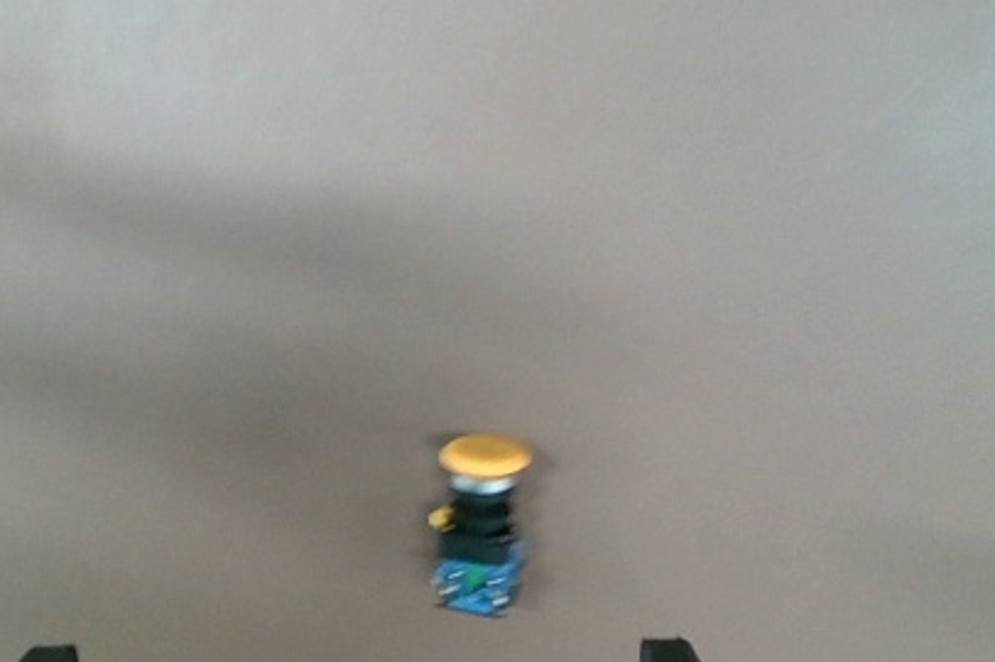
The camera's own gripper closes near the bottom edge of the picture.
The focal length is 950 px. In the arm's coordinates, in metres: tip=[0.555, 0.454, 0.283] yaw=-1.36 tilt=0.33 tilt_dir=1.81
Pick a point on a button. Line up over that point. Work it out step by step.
Button: at (481, 525)
Where the gripper would land: (599, 364)
Gap right in the picture ~ -0.049 m
Gap up in the picture ~ -0.071 m
Picture right, in the arm's axes = (cos(yaw), sin(yaw)) = (cos(-1.36), sin(-1.36)) = (0.209, -0.978)
Picture up, in the arm's axes = (-sin(yaw), cos(yaw)) = (0.978, 0.209)
Move = gap right * picture right + gap up * picture up = -0.049 * (0.209, -0.978) + (-0.071) * (0.978, 0.209) = (-0.080, 0.033) m
Target = tip + move = (0.555, 0.454) + (-0.080, 0.033) = (0.475, 0.487) m
Length of the move = sqrt((-0.080)**2 + 0.033**2) = 0.087 m
Lined up before moving (within 0.02 m)? 0.087 >= 0.02, so no
